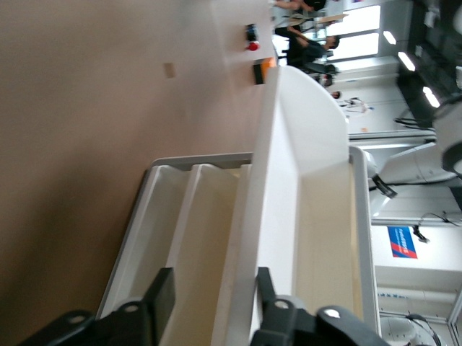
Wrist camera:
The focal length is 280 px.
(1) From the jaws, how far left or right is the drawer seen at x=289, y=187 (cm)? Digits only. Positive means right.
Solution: 7
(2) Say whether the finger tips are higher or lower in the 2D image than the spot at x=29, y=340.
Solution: higher
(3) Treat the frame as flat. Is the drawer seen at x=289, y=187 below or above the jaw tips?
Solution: above
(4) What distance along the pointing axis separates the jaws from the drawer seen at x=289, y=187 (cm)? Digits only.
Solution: 15
